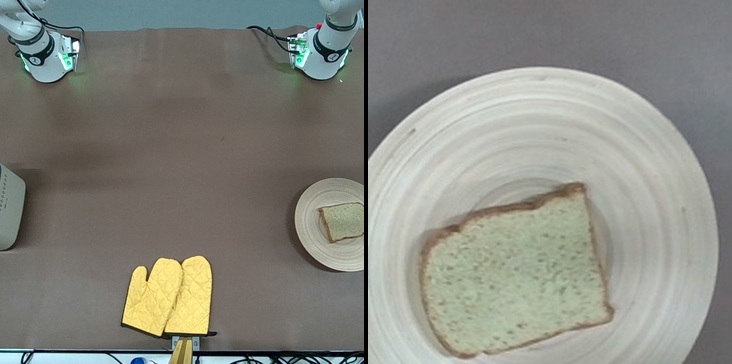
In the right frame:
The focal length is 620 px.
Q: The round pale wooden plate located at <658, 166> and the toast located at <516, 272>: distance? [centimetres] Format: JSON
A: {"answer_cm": 14.4}
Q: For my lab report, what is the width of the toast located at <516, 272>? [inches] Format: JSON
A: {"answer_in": 5.6}
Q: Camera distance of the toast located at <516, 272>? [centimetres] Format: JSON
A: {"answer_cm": 48.4}
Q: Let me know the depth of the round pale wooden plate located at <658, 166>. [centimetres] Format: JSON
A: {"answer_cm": 50.5}
